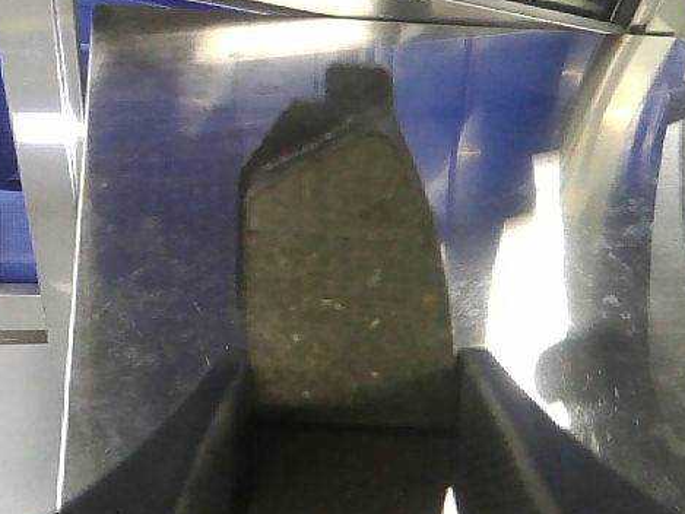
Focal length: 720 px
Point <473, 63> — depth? ~26 inches
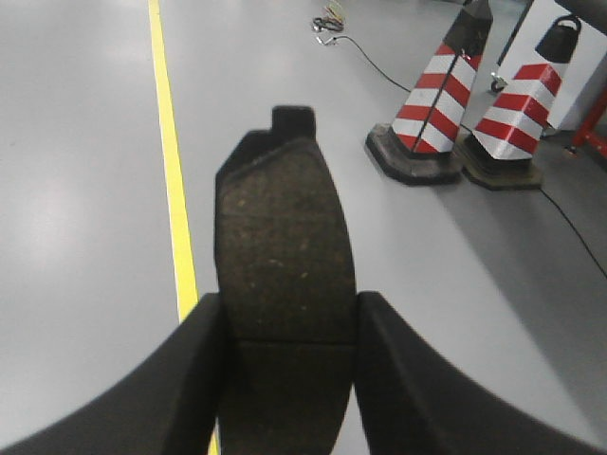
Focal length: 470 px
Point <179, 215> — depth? ~61 inches
